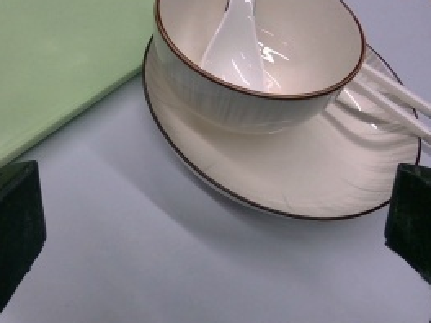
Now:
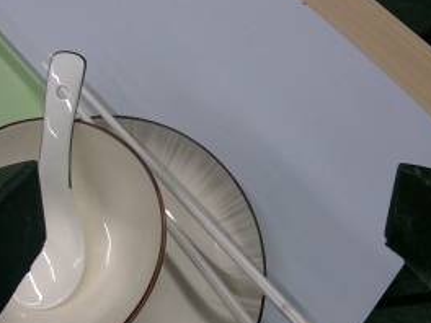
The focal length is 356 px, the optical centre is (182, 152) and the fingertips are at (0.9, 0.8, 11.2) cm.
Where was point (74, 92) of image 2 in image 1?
out of view
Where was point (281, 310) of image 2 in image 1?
out of view
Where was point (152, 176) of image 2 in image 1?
[343, 3]
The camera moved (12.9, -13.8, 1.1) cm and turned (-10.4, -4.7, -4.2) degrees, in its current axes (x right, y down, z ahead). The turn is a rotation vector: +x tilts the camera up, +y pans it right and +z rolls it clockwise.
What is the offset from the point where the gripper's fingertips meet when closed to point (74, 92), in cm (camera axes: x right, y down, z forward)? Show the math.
In image 1: out of view, so can't triangulate
Estimated depth ~ 17.5 cm
Right of the camera = (x - centre x) * depth / focal length = (74 - 182) * 17.5 / 356 = -5.3 cm
Down from the camera = (y - centre y) * depth / focal length = (92 - 152) * 17.5 / 356 = -2.9 cm
Offset = (right, down, depth) - fingertips = (-5.3, -2.9, 17.5) - (0.9, 0.8, 11.2) = (-6.2, -3.7, 6.3) cm
Between the fingers? no
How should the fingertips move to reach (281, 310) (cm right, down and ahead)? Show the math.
In image 1: out of view, so can't triangulate
Estimated depth ~ 19.6 cm
Right of the camera = (x - centre x) * depth / focal length = (281 - 182) * 19.6 / 356 = 5.5 cm
Down from the camera = (y - centre y) * depth / focal length = (310 - 152) * 19.6 / 356 = 8.7 cm
Offset = (right, down, depth) - fingertips = (5.5, 8.7, 19.6) - (0.9, 0.8, 11.2) = (4.6, 7.9, 8.4) cm
Between the fingers? no
